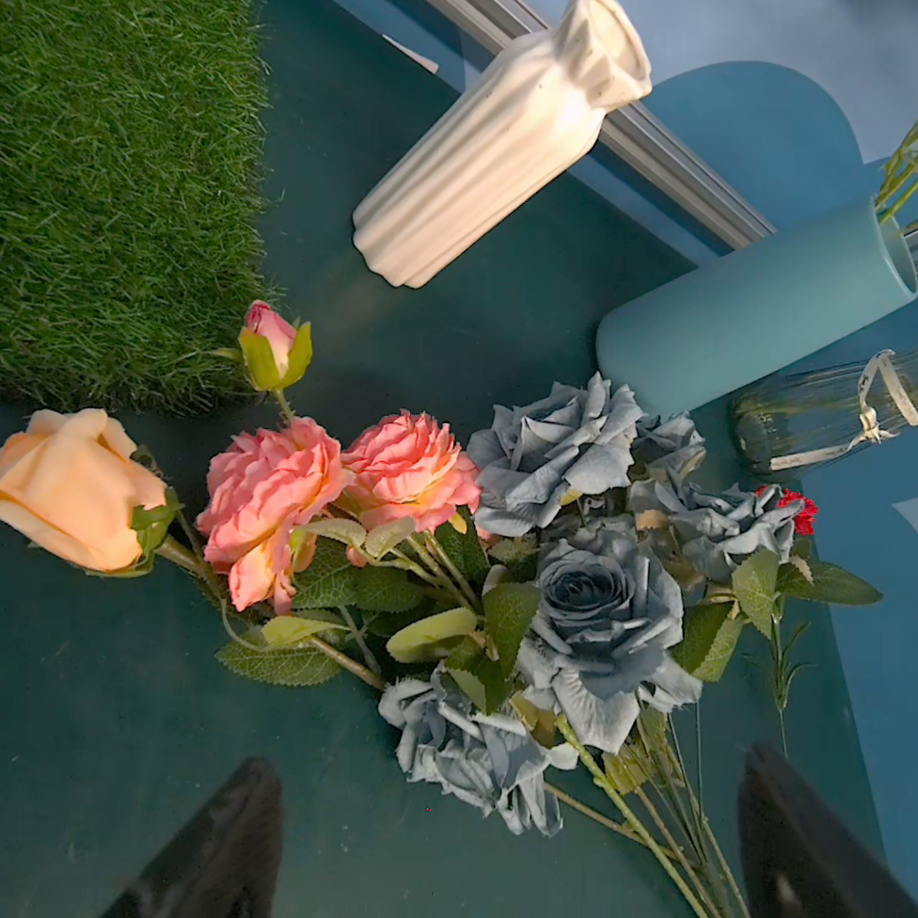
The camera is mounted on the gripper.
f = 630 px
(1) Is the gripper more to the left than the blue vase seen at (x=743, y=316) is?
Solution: yes
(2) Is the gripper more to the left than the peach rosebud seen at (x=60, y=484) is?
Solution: no
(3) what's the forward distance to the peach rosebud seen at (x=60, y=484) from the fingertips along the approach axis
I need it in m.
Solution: 0.103 metres
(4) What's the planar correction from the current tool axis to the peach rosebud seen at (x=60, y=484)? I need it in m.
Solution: left 0.141 metres, then down 0.024 metres
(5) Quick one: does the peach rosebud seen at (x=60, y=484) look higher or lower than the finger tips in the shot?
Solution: higher
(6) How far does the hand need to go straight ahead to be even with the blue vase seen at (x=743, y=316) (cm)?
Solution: 34.0 centimetres
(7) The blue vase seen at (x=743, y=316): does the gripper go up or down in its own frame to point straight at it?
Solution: down
